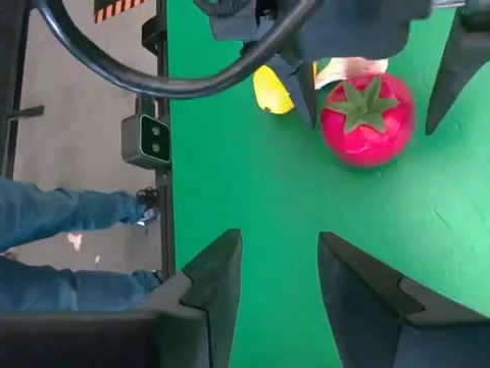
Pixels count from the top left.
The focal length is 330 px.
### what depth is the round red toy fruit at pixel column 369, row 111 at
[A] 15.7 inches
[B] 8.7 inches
B

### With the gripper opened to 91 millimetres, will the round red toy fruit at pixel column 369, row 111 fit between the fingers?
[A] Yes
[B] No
A

